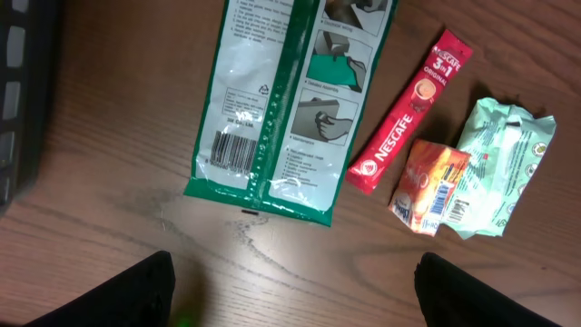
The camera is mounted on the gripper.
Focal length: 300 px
Cutting away the image from the top down, is the red Nescafe stick located at (450, 54) gone before the green packet located at (505, 139)? Return JSON. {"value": "yes"}
Suppose the picture is rotated 360 degrees. Which side of the gripper would the green packet located at (505, 139) then be on, right or left? Return JSON. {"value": "right"}
